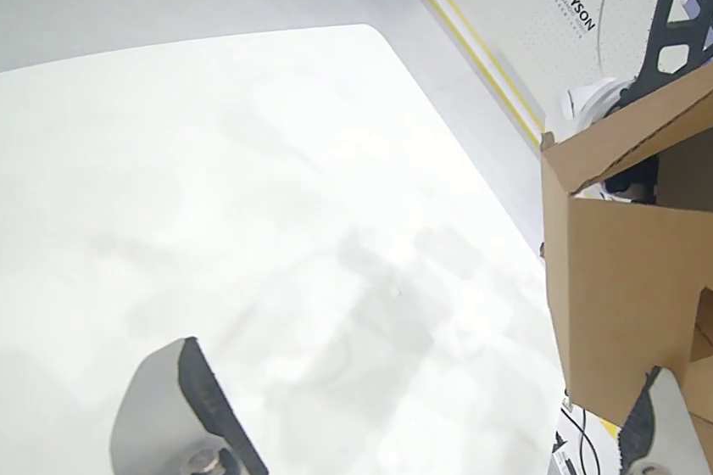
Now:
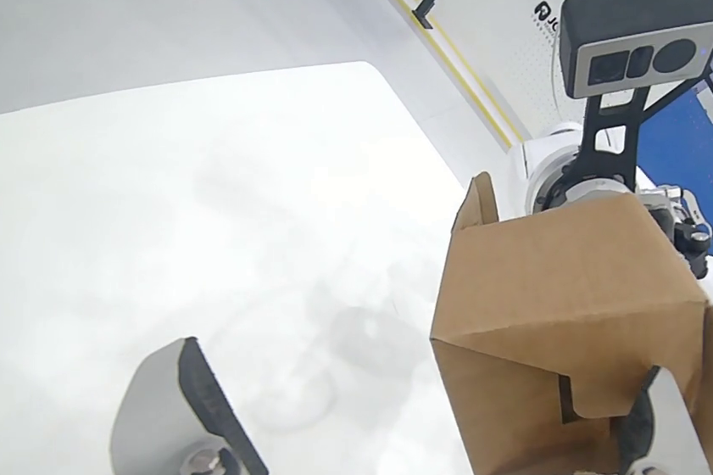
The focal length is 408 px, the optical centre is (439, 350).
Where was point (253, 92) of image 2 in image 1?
[248, 55]
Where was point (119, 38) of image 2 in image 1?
[115, 9]
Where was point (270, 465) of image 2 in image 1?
[271, 463]
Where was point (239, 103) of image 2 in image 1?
[232, 68]
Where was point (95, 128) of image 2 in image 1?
[75, 94]
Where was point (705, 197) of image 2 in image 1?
out of view
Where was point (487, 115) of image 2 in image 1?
[496, 88]
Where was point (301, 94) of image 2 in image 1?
[299, 59]
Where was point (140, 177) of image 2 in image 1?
[123, 147]
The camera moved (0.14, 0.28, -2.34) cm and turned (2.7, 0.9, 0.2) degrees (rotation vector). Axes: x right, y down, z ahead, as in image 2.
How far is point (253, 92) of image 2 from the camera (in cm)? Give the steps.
Same point in image 1: (248, 55)
Lens distortion: too large to triangulate
Depth by eye ~ 42.6 cm
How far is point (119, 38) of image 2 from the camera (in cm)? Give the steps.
Same point in image 1: (115, 9)
Lens distortion: too large to triangulate
Depth by eye ~ 102.0 cm
